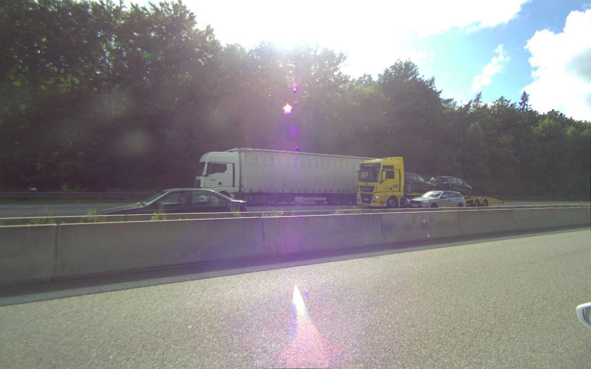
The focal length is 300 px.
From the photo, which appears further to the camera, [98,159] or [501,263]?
[98,159]

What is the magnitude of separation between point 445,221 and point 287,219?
18.9 feet

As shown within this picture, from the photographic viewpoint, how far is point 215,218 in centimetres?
602

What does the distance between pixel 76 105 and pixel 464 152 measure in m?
60.9

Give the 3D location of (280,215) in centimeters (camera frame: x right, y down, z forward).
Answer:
(-38, 62, 680)

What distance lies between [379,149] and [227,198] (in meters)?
44.6

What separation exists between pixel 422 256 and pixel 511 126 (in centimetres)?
8224

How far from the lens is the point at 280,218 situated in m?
6.75

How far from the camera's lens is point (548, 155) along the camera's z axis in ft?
246

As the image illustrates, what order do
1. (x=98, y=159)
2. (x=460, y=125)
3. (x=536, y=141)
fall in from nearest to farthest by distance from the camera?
(x=98, y=159)
(x=460, y=125)
(x=536, y=141)

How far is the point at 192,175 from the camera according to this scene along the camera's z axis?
1417 inches

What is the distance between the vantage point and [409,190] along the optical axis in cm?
2333

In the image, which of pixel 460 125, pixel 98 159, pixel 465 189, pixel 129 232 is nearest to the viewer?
pixel 129 232

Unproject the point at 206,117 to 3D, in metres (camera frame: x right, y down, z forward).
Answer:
(-11.01, -7.98, 36.52)

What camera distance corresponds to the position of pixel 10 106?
3102cm

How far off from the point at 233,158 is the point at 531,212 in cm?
1683

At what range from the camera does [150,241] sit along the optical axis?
5.36 m

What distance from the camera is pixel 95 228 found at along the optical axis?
198 inches

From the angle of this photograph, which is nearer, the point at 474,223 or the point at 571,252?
the point at 571,252

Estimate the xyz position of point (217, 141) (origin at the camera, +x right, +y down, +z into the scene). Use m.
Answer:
(-9.56, -5.15, 36.21)

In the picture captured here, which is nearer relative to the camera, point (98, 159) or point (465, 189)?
point (465, 189)

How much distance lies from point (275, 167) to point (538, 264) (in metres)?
18.0

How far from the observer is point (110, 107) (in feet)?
118
